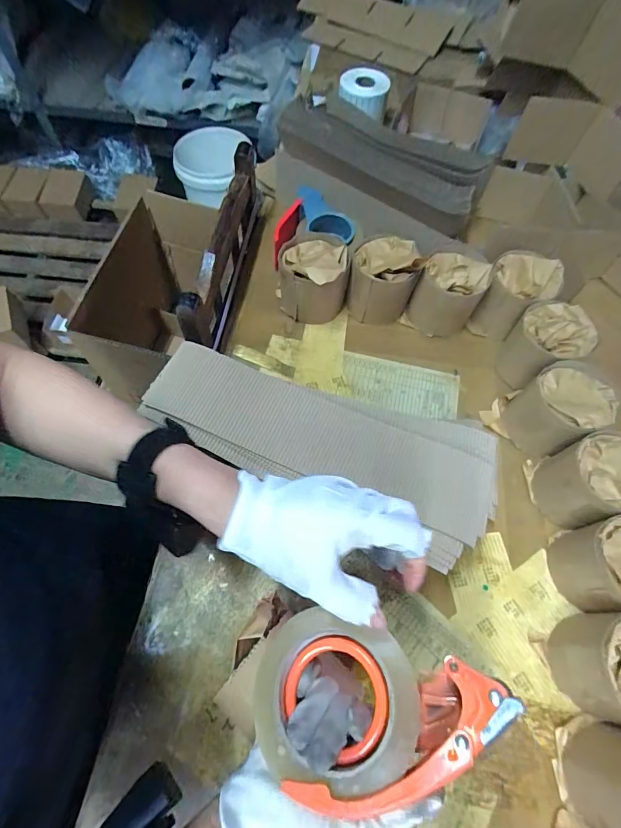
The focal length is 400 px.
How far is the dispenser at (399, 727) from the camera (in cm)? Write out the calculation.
Endpoints: (271, 634), (513, 722)
Real size ≈ 18.1 cm
Size in the image = √((513 - 271)² + (722 - 634)²) = 258 px
Depth = focal length × real size / size in the image = 400 × 18.1 / 258 = 28.1 cm
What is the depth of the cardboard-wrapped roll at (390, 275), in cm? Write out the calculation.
Endpoints: (386, 236), (386, 325)
Real size ≈ 14.0 cm
Size in the image = 325 - 236 = 89 px
Depth = focal length × real size / size in the image = 400 × 14.0 / 89 = 62.9 cm
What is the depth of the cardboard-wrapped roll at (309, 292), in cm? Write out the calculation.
Endpoints: (303, 221), (303, 324)
Real size ≈ 16.0 cm
Size in the image = 324 - 221 = 103 px
Depth = focal length × real size / size in the image = 400 × 16.0 / 103 = 62.1 cm
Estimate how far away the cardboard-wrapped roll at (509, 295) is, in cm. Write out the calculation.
Endpoints: (537, 254), (498, 340)
Real size ≈ 14.7 cm
Size in the image = √((537 - 498)² + (340 - 254)²) = 94 px
Depth = focal length × real size / size in the image = 400 × 14.7 / 94 = 62.6 cm
